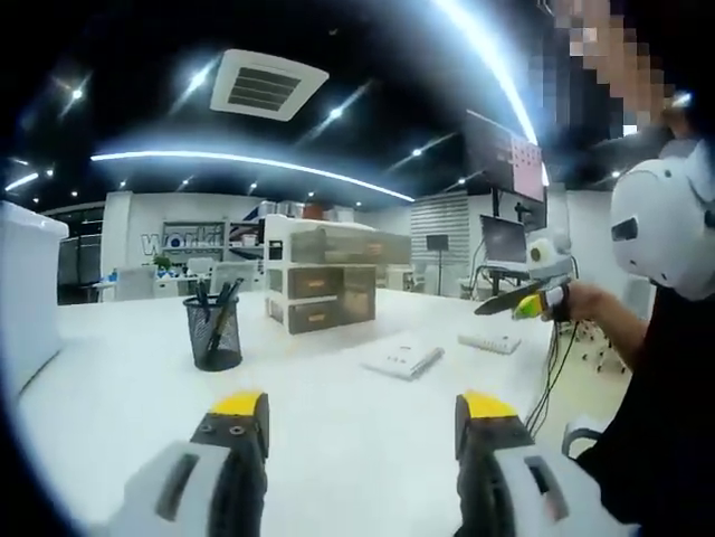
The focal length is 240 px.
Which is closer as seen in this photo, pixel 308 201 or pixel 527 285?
pixel 527 285

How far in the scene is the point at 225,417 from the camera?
0.223ft

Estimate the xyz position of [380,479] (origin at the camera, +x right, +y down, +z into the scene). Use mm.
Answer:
(13, 139, 125)

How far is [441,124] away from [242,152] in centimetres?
311.9

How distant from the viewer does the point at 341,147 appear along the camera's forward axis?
131.52 inches

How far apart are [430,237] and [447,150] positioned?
2302 millimetres

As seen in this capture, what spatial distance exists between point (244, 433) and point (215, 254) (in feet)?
17.547

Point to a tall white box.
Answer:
(21,291)

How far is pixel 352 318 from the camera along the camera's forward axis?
53.5 centimetres

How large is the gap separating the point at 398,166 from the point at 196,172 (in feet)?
13.177

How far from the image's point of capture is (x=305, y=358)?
0.348 meters

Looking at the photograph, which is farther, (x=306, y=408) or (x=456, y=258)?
(x=456, y=258)

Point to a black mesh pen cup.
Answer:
(213, 332)

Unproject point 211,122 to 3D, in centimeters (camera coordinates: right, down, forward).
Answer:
(-200.3, -215.0, 209.5)

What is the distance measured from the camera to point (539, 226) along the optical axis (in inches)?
57.49

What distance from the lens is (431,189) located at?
5110 millimetres

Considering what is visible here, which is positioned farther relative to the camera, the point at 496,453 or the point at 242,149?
the point at 242,149

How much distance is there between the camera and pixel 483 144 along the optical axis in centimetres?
79.6

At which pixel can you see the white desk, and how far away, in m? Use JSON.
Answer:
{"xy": [335, 448], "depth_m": 0.160}

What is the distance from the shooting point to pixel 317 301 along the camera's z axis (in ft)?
1.536

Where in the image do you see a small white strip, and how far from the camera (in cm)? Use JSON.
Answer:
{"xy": [487, 344], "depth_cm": 37.3}
